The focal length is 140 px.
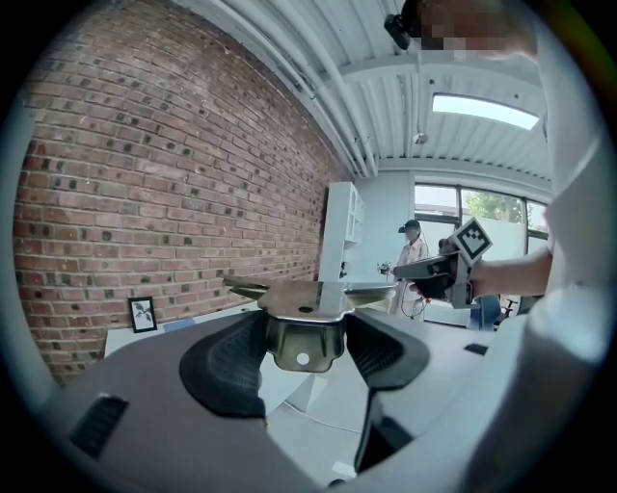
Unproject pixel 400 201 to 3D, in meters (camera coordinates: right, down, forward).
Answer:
(1.671, -0.749, 2.299)

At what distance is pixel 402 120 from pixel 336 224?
172.8cm

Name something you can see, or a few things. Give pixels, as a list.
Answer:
- wall [174,174]

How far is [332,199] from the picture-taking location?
5.205ft

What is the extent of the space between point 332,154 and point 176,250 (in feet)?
6.341

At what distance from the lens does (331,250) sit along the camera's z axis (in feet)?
5.172

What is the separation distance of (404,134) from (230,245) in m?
2.634

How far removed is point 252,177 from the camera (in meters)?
0.828

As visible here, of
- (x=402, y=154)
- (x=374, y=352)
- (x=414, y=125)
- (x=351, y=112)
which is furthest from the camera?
(x=402, y=154)

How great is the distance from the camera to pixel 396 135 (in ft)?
5.547

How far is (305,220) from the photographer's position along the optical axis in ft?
4.567

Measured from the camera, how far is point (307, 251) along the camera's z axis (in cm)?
149.6

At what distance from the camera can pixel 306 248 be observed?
1.470 metres

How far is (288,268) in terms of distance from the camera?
4.163 feet

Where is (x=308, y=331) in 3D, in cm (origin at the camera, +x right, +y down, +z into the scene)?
(0.0, 4.9, 7.4)

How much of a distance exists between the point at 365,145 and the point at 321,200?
0.970 metres

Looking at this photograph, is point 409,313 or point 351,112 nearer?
point 351,112

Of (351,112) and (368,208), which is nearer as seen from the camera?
(351,112)
